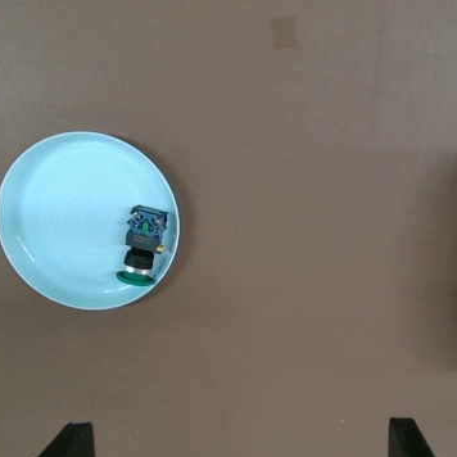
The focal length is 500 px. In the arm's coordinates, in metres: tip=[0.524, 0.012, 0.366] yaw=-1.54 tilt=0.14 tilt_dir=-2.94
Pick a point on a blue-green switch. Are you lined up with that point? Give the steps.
Blue-green switch: pixel (145, 241)
Spot straight below the gripper: (257, 218)
Error right in the picture ≈ -0.113 m
Error up in the picture ≈ -0.015 m
Picture right, in the arm's axes = (cos(yaw), sin(yaw)) = (cos(-1.54), sin(-1.54)) = (0.031, -1.000)
Picture up, in the arm's axes = (-sin(yaw), cos(yaw)) = (1.000, 0.031)
Move = error right * picture right + error up * picture up = -0.113 * (0.031, -1.000) + (-0.015) * (1.000, 0.031) = (-0.019, 0.113) m
Goal = tip + move = (0.524, 0.012) + (-0.019, 0.113) = (0.505, 0.125) m
Distance to move = sqrt((-0.019)^2 + 0.113^2) = 0.115 m
Lined up (within 0.02 m)? 0.115 >= 0.02, so no
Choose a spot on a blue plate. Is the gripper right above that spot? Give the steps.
Blue plate: pixel (54, 230)
Spot straight below the gripper: (257, 218)
Error right in the picture ≈ -0.214 m
Error up in the picture ≈ -0.006 m
Picture right, in the arm's axes = (cos(yaw), sin(yaw)) = (cos(-1.54), sin(-1.54)) = (0.031, -1.000)
Picture up, in the arm's axes = (-sin(yaw), cos(yaw)) = (1.000, 0.031)
Move = error right * picture right + error up * picture up = -0.214 * (0.031, -1.000) + (-0.006) * (1.000, 0.031) = (-0.013, 0.214) m
Goal = tip + move = (0.524, 0.012) + (-0.013, 0.214) = (0.511, 0.226) m
Distance to move = sqrt((-0.013)^2 + 0.214^2) = 0.214 m
Lined up (within 0.02 m)? 0.214 >= 0.02, so no
